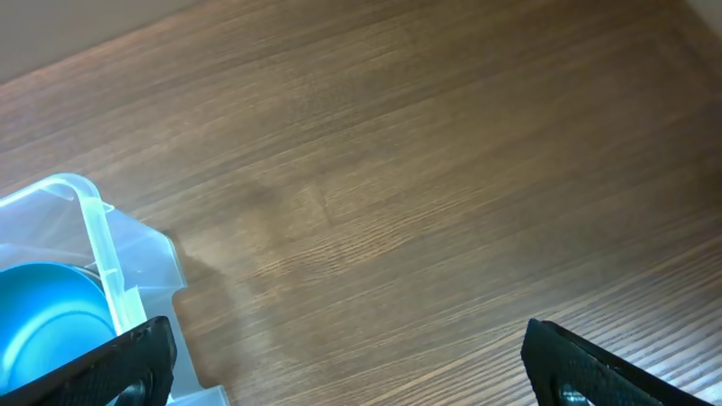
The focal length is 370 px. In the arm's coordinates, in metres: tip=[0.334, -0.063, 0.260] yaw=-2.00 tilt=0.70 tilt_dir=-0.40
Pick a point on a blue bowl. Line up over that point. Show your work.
Blue bowl: at (56, 325)
Going straight down, the gripper lands at: (366, 312)
Gap right in the image ≈ -0.301 m
Gap up in the image ≈ -0.016 m
Image right, in the arm's axes = (cos(yaw), sin(yaw)) = (cos(-2.00), sin(-2.00)) = (-0.416, -0.909)
Image up, in the arm's axes = (-sin(yaw), cos(yaw)) = (0.909, -0.416)
Move = gap right * image right + gap up * image up = -0.301 * (-0.416, -0.909) + (-0.016) * (0.909, -0.416) = (0.111, 0.280) m
New position = tip + move = (0.334, -0.063) + (0.111, 0.280) = (0.445, 0.217) m
Length of the move = sqrt(0.111^2 + 0.280^2) = 0.301 m
Already lined up (within 0.02 m)? 0.301 >= 0.02, so no
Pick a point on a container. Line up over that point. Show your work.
Container: at (63, 227)
Going straight down, the gripper lands at: (366, 312)
Gap right in the image ≈ -0.259 m
Gap up in the image ≈ 0.068 m
Image right, in the arm's axes = (cos(yaw), sin(yaw)) = (cos(-2.00), sin(-2.00)) = (-0.416, -0.909)
Image up, in the arm's axes = (-sin(yaw), cos(yaw)) = (0.909, -0.416)
Move = gap right * image right + gap up * image up = -0.259 * (-0.416, -0.909) + 0.068 * (0.909, -0.416) = (0.170, 0.207) m
New position = tip + move = (0.334, -0.063) + (0.170, 0.207) = (0.504, 0.144) m
Length of the move = sqrt(0.170^2 + 0.207^2) = 0.268 m
Already lined up (within 0.02 m)? 0.268 >= 0.02, so no
